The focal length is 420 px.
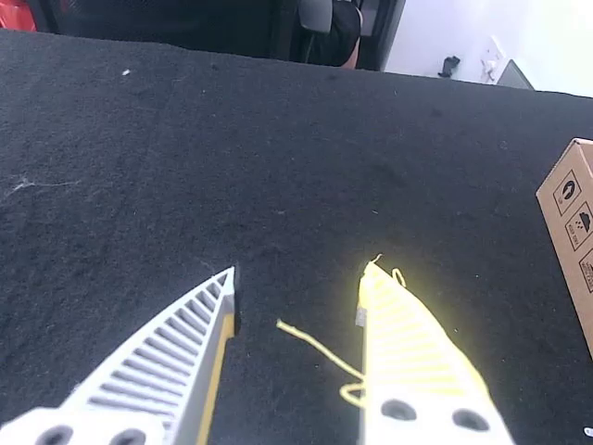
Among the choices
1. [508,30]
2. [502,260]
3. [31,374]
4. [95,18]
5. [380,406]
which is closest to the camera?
[380,406]

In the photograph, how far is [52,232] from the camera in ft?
0.859

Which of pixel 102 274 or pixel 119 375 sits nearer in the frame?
pixel 119 375

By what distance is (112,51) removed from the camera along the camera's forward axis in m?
0.423

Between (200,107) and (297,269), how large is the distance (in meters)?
0.187

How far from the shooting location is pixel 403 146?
35.8 centimetres

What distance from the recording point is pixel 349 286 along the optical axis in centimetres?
25.4

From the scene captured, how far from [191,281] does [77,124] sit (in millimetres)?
181

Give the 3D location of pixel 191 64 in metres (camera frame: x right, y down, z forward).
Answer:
(-0.091, -0.151, 0.418)

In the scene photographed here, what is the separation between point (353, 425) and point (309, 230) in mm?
123

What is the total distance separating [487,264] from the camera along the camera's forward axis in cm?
27.7

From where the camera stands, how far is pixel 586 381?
226 mm

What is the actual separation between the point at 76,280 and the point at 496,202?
29.2cm

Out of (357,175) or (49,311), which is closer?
(49,311)

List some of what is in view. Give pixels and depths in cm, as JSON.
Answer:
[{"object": "cardboard box", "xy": [570, 213], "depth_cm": 28.7}]

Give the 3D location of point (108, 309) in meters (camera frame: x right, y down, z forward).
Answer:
(-0.094, 0.049, 0.230)

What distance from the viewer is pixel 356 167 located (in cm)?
33.3

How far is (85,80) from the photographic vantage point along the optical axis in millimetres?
383
